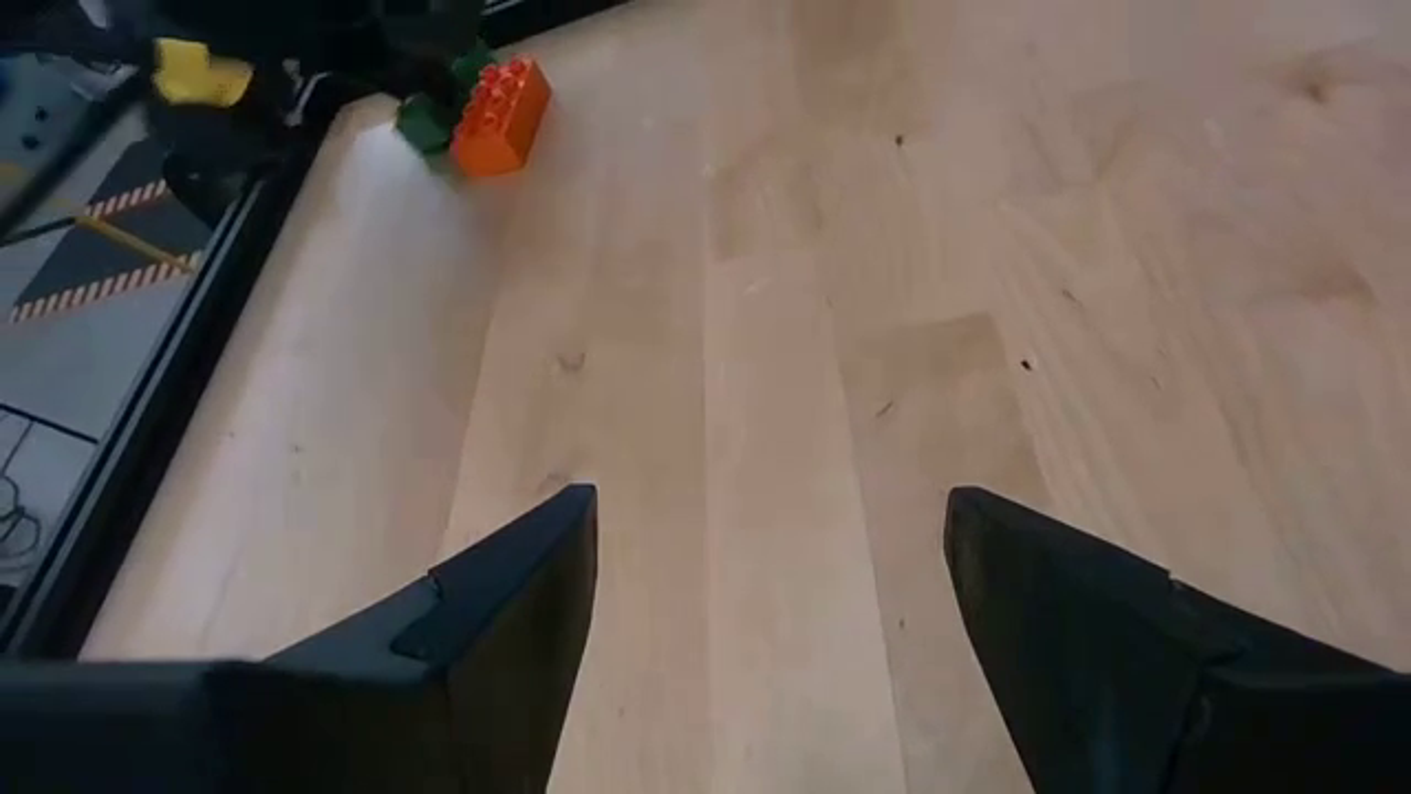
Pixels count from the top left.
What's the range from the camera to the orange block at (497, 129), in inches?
Close to 13.6 inches.

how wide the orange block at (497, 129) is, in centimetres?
Around 3.6 centimetres, I'd say.

